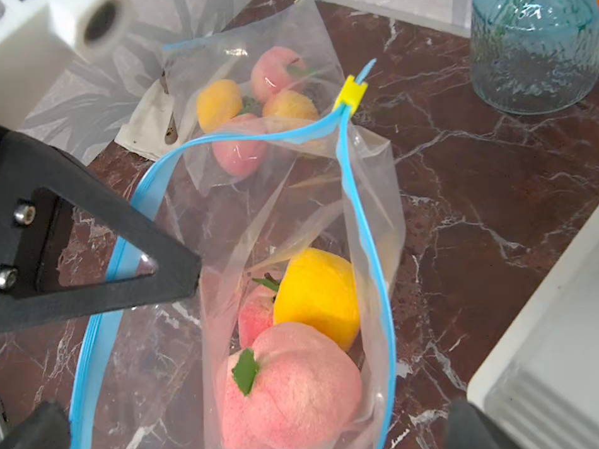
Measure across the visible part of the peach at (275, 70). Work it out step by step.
Real size: about 7.4 cm
Edge pixels: (252, 89), (296, 53)
Size in pixels = sqrt((296 - 252)^2 + (89 - 53)^2) = 57 px
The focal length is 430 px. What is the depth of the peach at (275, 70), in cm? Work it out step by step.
Depth = focal length * real size / size in pixels = 430 * 7.4 / 57 = 55.8 cm
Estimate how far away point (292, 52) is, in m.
0.581
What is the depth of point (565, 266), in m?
0.299
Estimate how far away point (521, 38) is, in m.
0.399
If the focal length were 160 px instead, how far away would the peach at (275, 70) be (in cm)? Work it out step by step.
Depth = focal length * real size / size in pixels = 160 * 7.4 / 57 = 20.8 cm
